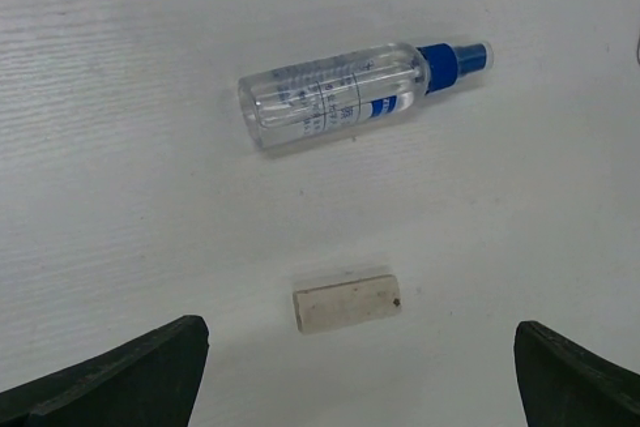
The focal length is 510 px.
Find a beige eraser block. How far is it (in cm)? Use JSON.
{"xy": [333, 307], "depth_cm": 25.4}
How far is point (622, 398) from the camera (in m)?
0.087
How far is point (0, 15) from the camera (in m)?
0.202
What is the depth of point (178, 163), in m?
0.231
